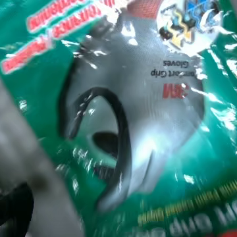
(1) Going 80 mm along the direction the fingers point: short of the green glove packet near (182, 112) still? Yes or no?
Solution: no
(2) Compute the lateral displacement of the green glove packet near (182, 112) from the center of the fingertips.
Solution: 0.8 in right or so.
